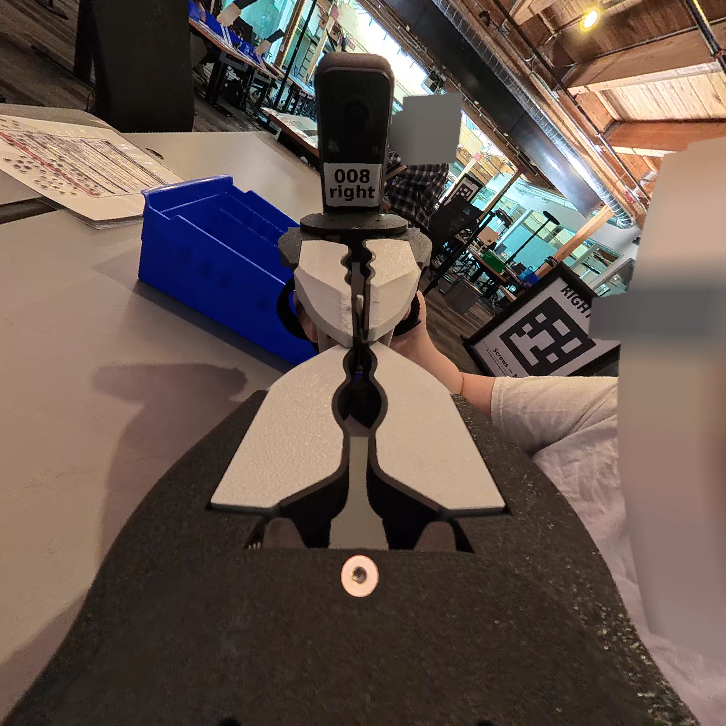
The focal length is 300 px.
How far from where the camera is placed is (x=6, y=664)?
0.143 m

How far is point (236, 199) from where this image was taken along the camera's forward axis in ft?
1.545

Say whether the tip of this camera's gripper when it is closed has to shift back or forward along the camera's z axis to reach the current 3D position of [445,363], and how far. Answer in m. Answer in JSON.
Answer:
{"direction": "forward", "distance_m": 0.278}

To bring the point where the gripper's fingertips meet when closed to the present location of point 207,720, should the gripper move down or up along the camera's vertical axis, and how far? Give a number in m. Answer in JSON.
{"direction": "down", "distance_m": 0.050}

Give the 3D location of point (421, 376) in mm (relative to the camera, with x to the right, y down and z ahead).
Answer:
(20, 5, 104)

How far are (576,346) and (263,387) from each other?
69.7cm

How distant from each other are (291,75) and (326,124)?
645.9cm

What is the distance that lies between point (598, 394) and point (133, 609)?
0.465m

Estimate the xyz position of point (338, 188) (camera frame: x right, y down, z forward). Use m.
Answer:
(-0.017, -0.122, 0.213)

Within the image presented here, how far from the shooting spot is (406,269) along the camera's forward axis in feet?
0.473

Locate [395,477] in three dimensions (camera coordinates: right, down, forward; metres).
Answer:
(0.008, 0.026, 0.070)

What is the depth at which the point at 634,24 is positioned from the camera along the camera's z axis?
10.797ft

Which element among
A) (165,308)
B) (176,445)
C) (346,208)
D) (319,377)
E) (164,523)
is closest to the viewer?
(164,523)

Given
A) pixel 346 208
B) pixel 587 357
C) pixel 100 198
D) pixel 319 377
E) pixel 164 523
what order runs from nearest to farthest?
1. pixel 164 523
2. pixel 319 377
3. pixel 346 208
4. pixel 100 198
5. pixel 587 357

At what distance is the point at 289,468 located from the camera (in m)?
0.071

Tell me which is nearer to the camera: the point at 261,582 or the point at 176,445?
the point at 261,582

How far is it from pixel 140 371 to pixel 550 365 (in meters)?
0.797

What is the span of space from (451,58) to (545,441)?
6.200 metres

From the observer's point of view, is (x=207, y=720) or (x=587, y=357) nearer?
(x=207, y=720)

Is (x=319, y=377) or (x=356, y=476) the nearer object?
(x=319, y=377)

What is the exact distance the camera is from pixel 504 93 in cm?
462.4

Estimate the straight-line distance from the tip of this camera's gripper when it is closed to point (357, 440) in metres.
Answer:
0.267

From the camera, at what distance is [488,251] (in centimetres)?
454.5

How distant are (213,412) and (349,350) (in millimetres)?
230

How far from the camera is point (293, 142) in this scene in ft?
5.382

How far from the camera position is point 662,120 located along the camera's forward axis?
13.248ft

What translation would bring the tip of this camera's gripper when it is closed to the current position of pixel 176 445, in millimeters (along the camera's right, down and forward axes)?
(-155, 77, 110)
